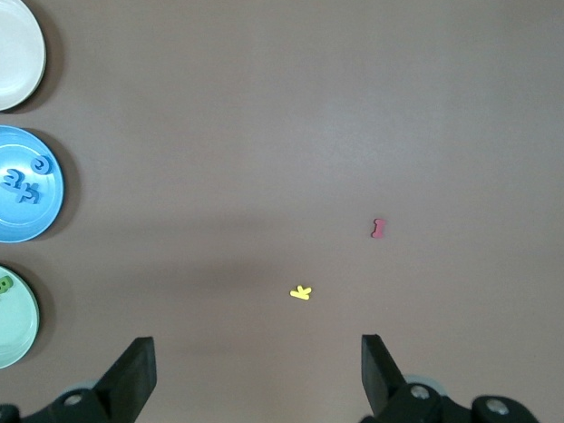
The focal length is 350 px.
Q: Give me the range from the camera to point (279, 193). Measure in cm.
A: 59.9 cm
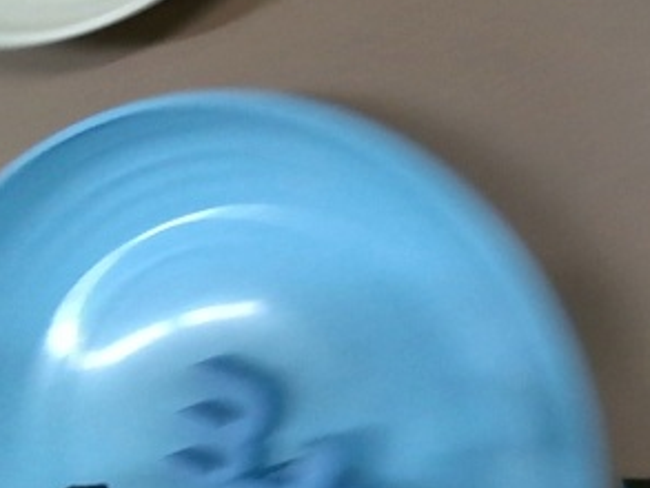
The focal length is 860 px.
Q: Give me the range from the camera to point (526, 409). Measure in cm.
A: 21.2 cm
